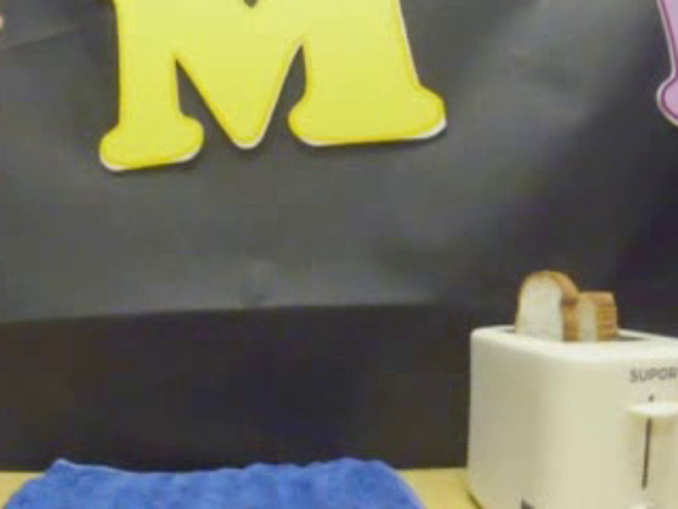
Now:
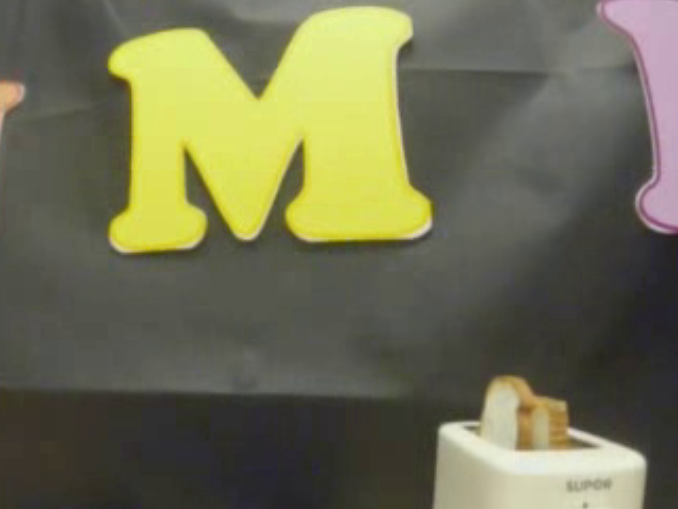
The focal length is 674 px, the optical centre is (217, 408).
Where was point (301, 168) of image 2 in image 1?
[303, 72]
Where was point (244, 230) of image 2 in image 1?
[245, 138]
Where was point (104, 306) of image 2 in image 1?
[99, 229]
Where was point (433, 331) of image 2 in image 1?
[455, 233]
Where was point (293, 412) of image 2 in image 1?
[309, 329]
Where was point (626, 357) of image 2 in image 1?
[656, 260]
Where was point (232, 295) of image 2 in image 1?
[235, 208]
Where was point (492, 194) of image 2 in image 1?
[507, 91]
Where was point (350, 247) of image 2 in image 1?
[360, 149]
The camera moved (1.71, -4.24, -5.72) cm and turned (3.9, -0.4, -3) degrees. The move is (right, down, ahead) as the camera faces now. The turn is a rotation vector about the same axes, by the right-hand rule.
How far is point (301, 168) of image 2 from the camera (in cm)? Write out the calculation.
In image 1: (303, 72)
Lens distortion: too large to triangulate
Depth by eye ≈ 68.6 cm
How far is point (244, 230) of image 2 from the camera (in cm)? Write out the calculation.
In image 1: (245, 138)
Lens distortion: too large to triangulate
Depth by eye ≈ 71.0 cm
